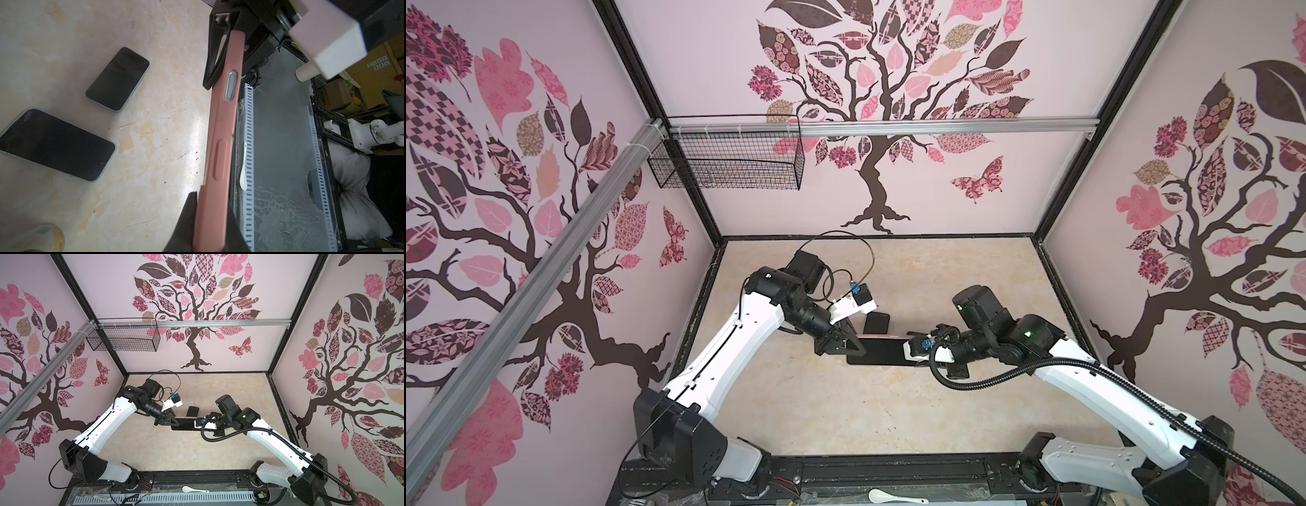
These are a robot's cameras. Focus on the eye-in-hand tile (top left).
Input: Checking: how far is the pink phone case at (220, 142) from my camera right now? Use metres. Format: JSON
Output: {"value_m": 0.069}
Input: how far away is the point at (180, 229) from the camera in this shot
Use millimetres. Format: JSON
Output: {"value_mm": 62}
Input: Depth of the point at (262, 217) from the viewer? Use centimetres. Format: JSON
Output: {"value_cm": 38.6}
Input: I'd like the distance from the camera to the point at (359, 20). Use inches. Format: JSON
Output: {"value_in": 2.4}
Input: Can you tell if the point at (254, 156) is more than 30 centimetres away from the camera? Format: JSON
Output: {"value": true}
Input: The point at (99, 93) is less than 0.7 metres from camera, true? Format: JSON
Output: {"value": true}
